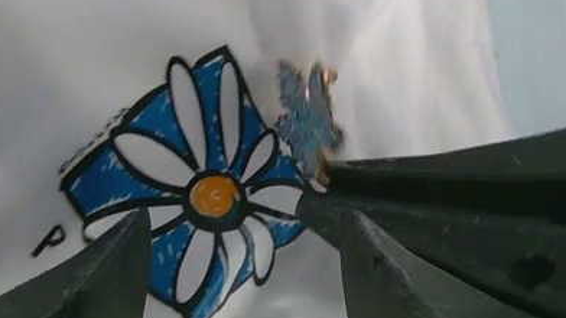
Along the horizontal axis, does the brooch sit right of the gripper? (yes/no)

yes

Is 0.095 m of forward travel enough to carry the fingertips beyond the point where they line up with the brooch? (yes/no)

yes

